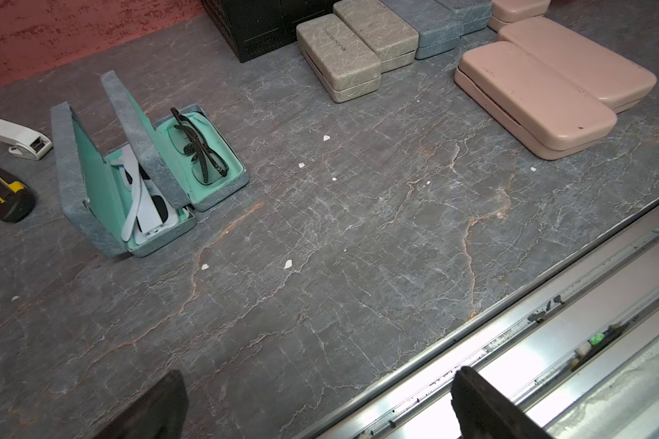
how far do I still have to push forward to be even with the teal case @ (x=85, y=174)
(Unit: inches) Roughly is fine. 7 inches
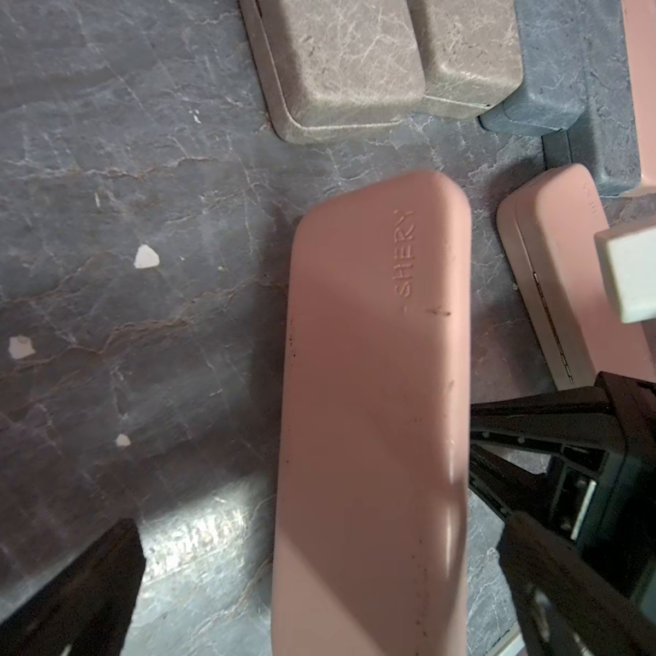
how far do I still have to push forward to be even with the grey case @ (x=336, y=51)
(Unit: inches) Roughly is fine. 4 inches
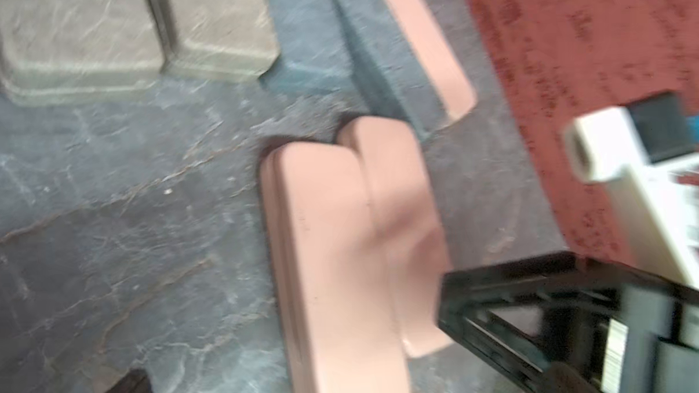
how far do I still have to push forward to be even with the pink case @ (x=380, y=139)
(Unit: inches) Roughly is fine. 8 inches
